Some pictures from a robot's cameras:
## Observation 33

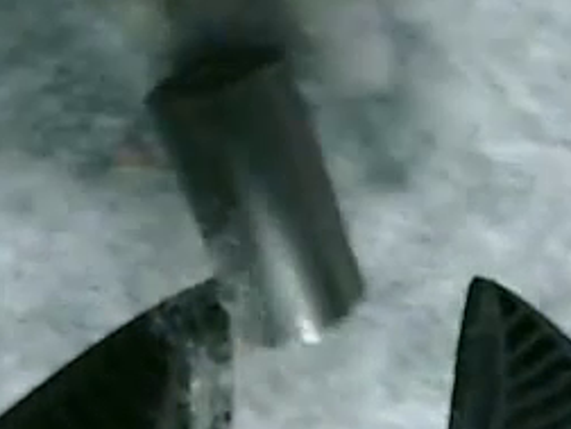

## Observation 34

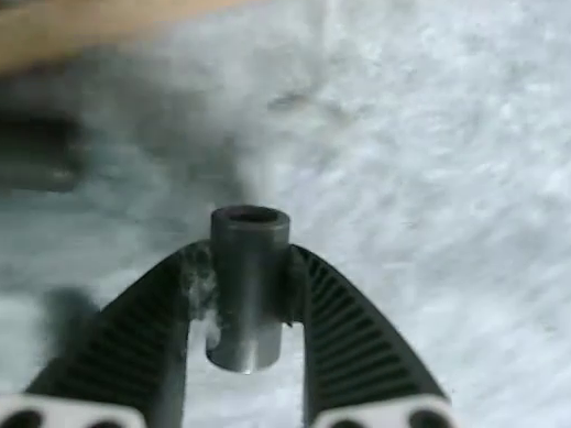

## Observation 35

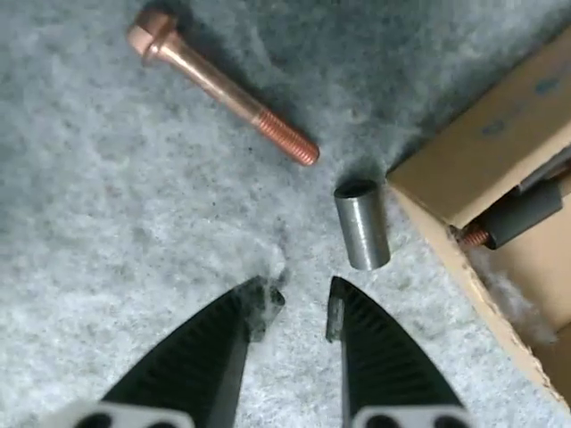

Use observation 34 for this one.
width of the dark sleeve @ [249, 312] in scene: 1.6 cm
